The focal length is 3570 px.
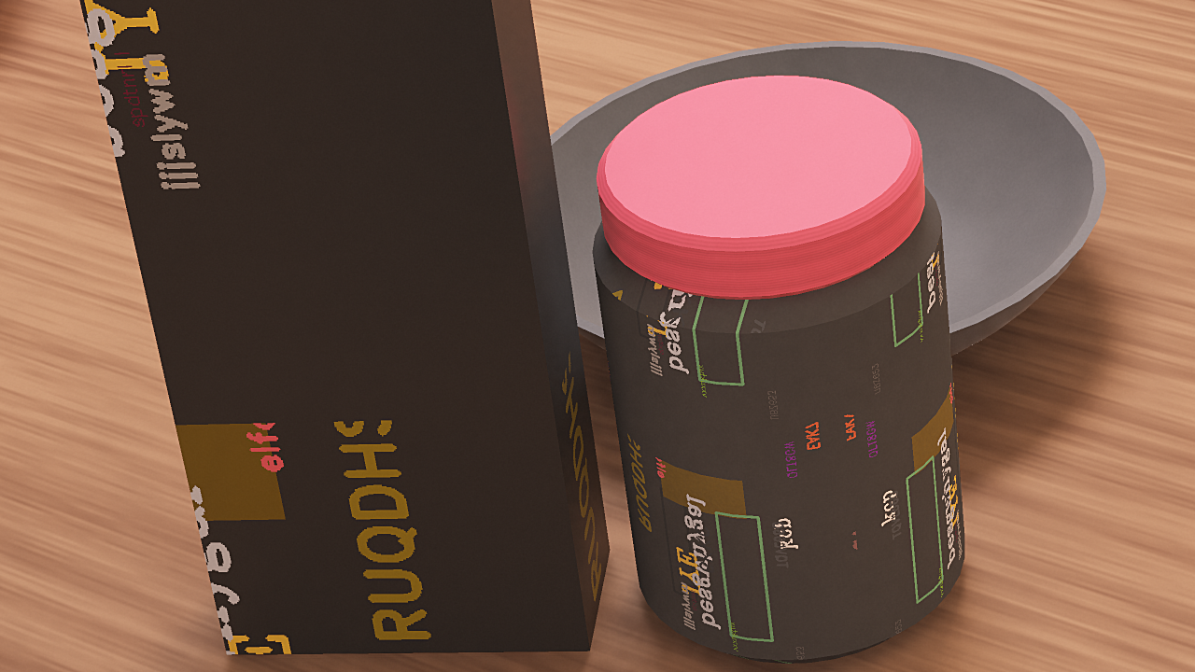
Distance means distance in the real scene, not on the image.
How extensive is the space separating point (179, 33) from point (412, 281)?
72 mm

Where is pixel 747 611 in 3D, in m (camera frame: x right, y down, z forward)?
(0.032, 0.059, 0.768)

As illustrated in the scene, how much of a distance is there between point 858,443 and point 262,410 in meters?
0.13

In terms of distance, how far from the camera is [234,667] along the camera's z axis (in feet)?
2.63

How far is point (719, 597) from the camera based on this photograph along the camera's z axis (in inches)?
30.28

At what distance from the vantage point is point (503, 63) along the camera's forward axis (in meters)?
0.71

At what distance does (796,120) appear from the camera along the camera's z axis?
75.4 cm

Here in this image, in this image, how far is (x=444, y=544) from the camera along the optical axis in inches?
30.71

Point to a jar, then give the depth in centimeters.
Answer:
(780, 367), 73.0 centimeters

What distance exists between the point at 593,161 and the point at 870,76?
0.255 feet

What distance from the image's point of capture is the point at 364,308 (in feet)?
2.45

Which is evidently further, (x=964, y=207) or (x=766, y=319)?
(x=964, y=207)

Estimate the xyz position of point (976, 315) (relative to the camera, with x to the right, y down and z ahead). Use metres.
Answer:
(0.088, -0.005, 0.827)

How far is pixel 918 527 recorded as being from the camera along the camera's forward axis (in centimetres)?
76.6

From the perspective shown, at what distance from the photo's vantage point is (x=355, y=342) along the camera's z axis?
752mm

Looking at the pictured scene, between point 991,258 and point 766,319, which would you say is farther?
point 991,258
